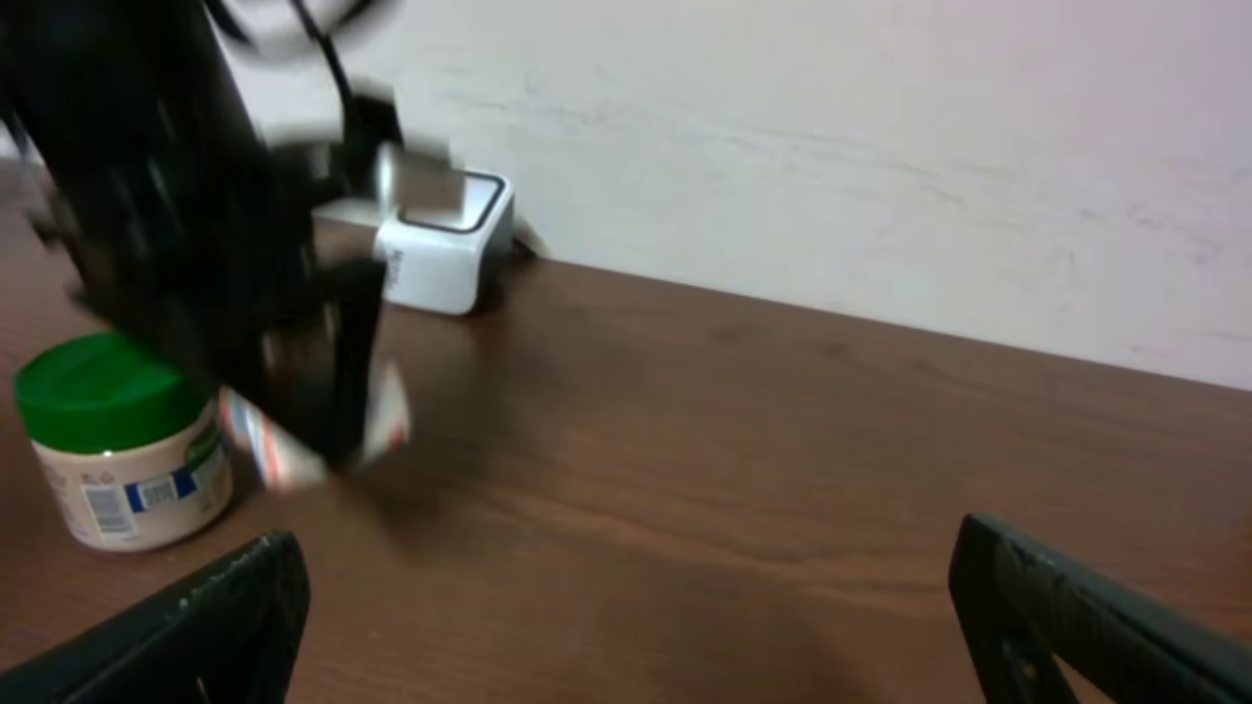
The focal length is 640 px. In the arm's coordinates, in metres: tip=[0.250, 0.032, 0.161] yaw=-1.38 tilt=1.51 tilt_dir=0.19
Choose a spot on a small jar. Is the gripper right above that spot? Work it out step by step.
Small jar: at (120, 419)
Spot straight below the gripper: below the picture
Gap right in the picture: about -0.194 m
Gap up in the picture: about 0.140 m
Picture right, in the arm's axes = (cos(yaw), sin(yaw)) = (cos(-1.38), sin(-1.38)) = (0.190, -0.982)
Picture up, in the arm's axes = (-sin(yaw), cos(yaw)) = (0.982, 0.190)
Move = gap right * picture right + gap up * picture up = -0.194 * (0.190, -0.982) + 0.140 * (0.982, 0.190) = (0.101, 0.217) m
Target = tip + move = (0.250, 0.032) + (0.101, 0.217) = (0.351, 0.249) m
Length of the move = sqrt(0.101^2 + 0.217^2) = 0.239 m
Lined up (within 0.02 m)? 0.239 >= 0.02, so no
